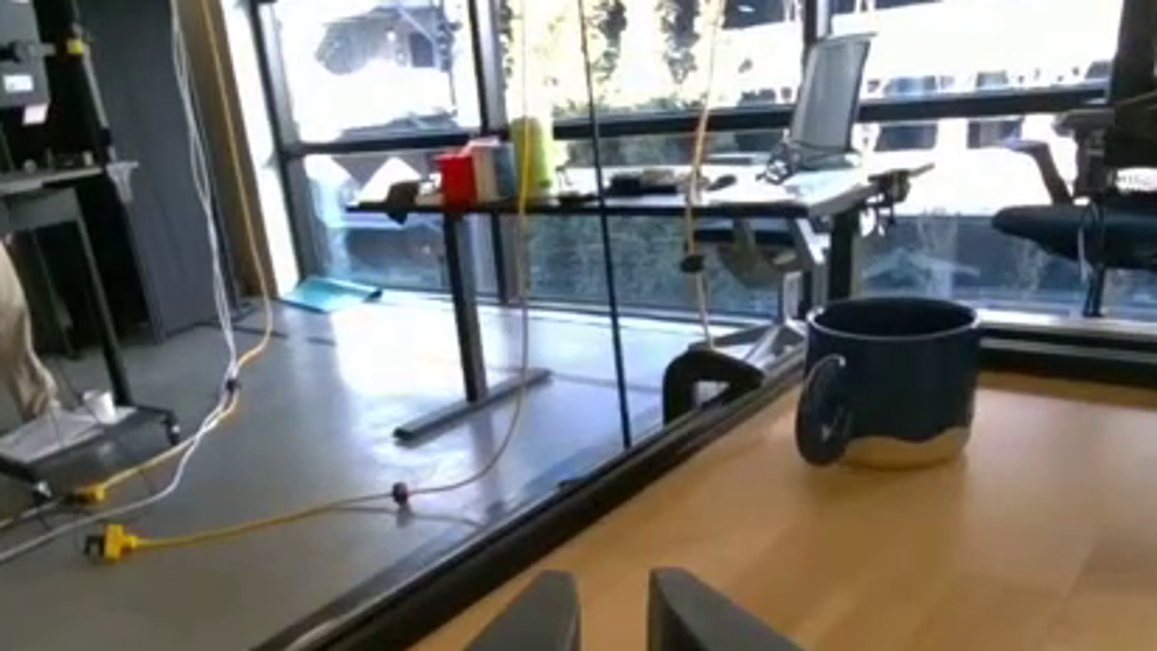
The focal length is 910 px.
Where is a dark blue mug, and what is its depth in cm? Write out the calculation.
Location: (886, 408)
Endpoints: (806, 379), (974, 385)
Size in pixels = sqrt((974 - 806)**2 + (385 - 379)**2) = 168 px
Physical size ~ 10.7 cm
Distance from the camera = focal length * physical size / size in pixels = 910 * 10.7 / 168 = 58.0 cm
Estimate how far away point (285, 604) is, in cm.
222.7
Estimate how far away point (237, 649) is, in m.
2.053
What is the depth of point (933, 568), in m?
0.464
